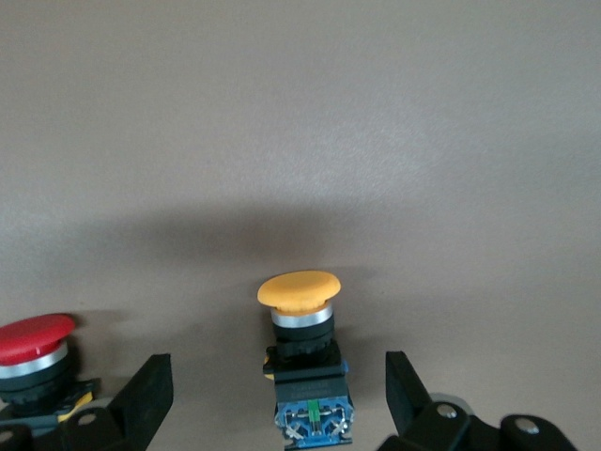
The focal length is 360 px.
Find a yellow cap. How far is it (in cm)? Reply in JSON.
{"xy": [301, 291], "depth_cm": 17.2}
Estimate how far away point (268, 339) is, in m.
0.197
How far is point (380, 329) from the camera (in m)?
0.198
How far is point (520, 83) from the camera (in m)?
0.189
